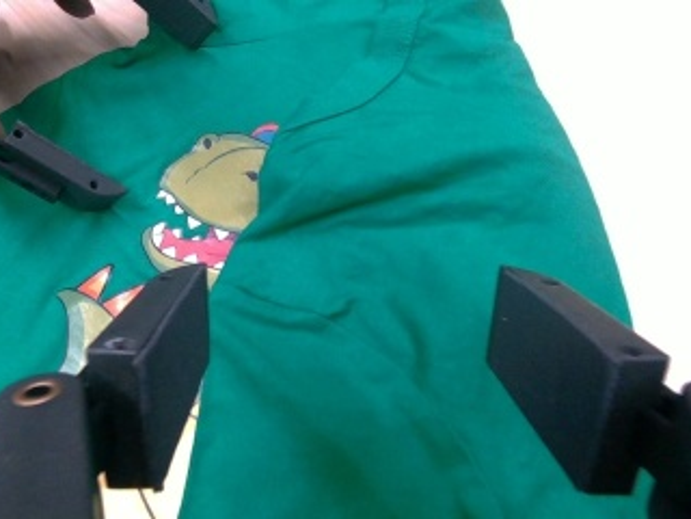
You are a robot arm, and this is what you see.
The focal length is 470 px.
What depth would a depth sensor at the camera report for the surface at x=625, y=353?
=> 70 millimetres
Between the surface at x=400, y=148 and the surface at x=439, y=431, which is further from where the shot was taken?
=> The surface at x=400, y=148
From the surface at x=301, y=228, how far is the surface at x=33, y=202?
=> 108 millimetres
At what distance from the camera does the surface at x=33, y=202 appear?
=> 176 millimetres
Is the surface at x=204, y=225 further away from the camera than the surface at x=175, y=83?
=> No
From the camera, how far is the surface at x=301, y=228?
=> 175 millimetres
